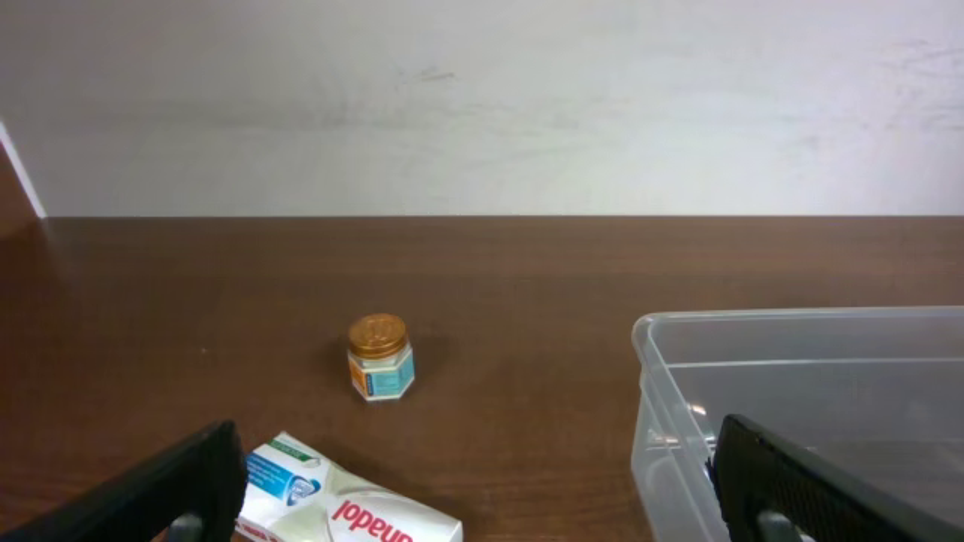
Q: To retreat from the container @ x=845, y=375, should a gripper at the image's centre head left or right in the picture?
A: Left.
Q: If this photo were rotated 90 degrees counterclockwise, would the container @ x=845, y=375 end up nearer the bottom or top?
A: Top.
